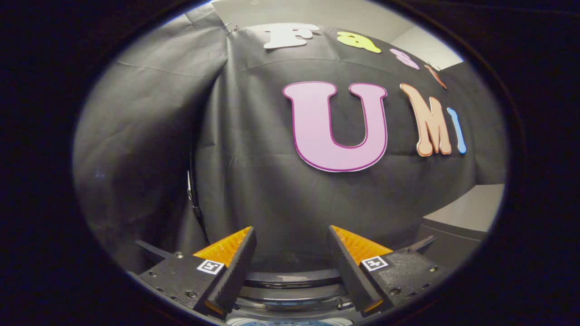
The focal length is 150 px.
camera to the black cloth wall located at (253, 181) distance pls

357 mm.

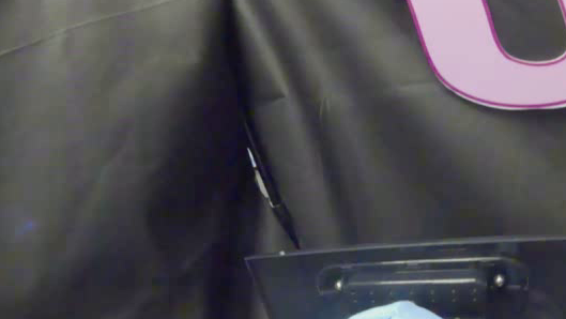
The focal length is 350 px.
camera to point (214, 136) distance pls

478 mm.

